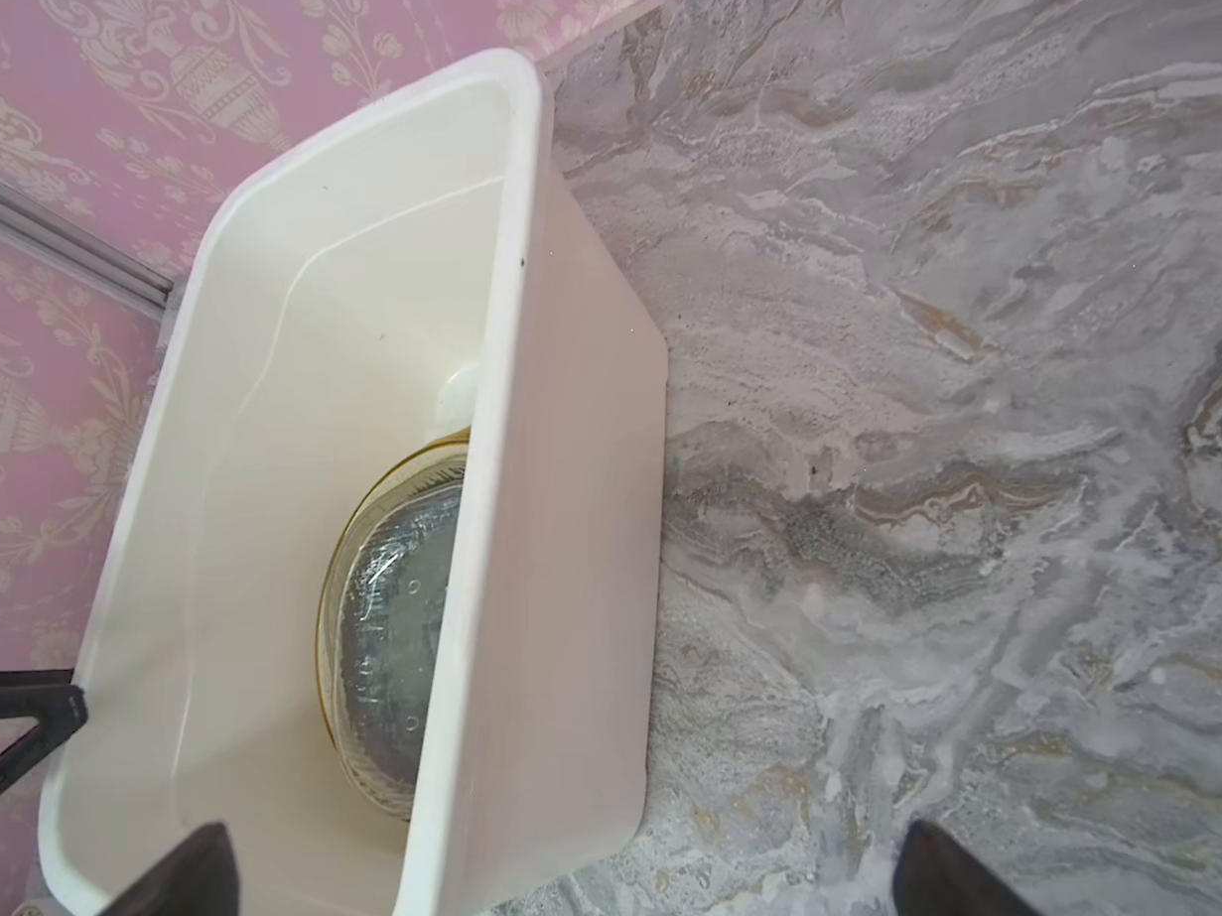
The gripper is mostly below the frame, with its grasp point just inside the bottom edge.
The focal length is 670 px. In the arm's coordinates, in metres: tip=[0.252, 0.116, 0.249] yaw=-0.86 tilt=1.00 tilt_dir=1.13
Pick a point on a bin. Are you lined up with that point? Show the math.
Bin: at (573, 517)
Where the gripper would land if it went straight down: (861, 823)
Offset right in the image: about -0.075 m
Offset up in the image: about 0.107 m
Image right, in the arm's axes = (cos(yaw), sin(yaw)) = (cos(-0.86), sin(-0.86)) = (0.652, -0.758)
Image up, in the arm's axes = (-sin(yaw), cos(yaw)) = (0.758, 0.652)
Move = offset right * image right + offset up * image up = -0.075 * (0.652, -0.758) + 0.107 * (0.758, 0.652) = (0.032, 0.127) m
Target = tip + move = (0.252, 0.116) + (0.032, 0.127) = (0.284, 0.243) m
Distance to move = sqrt(0.032^2 + 0.127^2) = 0.131 m
Lined up (within 0.02 m)? 0.131 >= 0.02, so no
